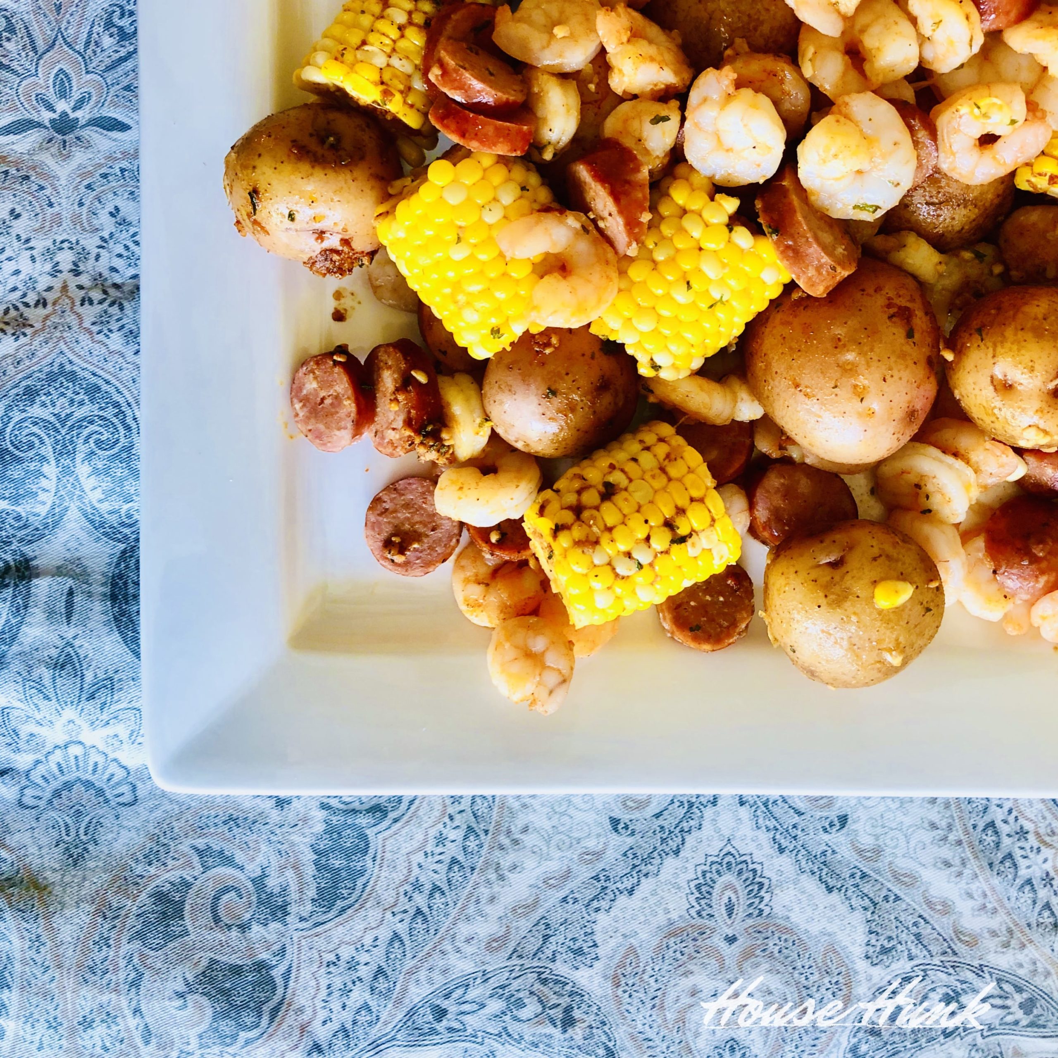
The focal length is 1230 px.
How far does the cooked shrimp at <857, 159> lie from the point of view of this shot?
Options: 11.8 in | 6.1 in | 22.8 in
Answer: 11.8 in
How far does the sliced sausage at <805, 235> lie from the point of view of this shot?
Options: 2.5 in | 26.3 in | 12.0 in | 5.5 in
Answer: 12.0 in
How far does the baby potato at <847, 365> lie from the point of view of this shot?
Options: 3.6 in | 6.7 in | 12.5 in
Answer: 12.5 in
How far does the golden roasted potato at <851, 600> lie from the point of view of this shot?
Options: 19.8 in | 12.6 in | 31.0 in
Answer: 12.6 in
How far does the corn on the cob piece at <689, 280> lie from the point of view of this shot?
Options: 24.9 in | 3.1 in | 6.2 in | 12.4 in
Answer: 12.4 in
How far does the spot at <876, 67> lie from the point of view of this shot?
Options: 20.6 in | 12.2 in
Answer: 12.2 in
